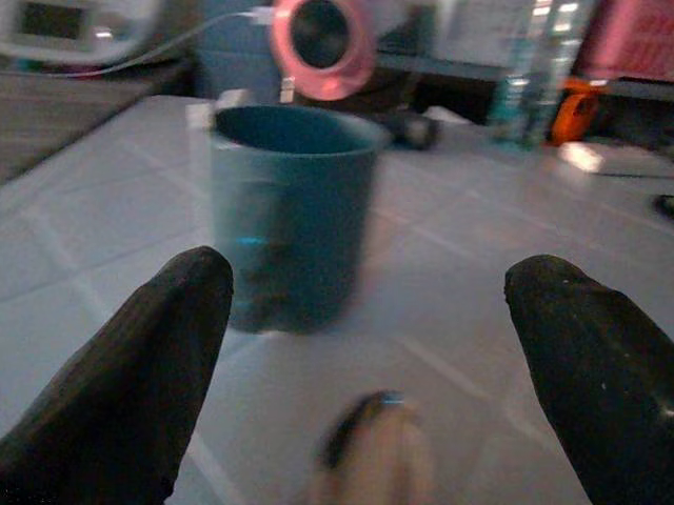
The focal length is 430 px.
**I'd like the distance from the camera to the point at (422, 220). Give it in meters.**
About 0.308 m from the camera.

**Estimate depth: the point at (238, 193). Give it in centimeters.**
Roughly 16.1 cm from the viewpoint.

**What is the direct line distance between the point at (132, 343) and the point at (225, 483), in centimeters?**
It comes to 7.7 cm.

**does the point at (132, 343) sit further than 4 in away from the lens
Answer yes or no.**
No.

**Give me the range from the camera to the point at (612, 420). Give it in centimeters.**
I'd say 6.4 cm.

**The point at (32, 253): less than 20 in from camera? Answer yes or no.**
Yes.

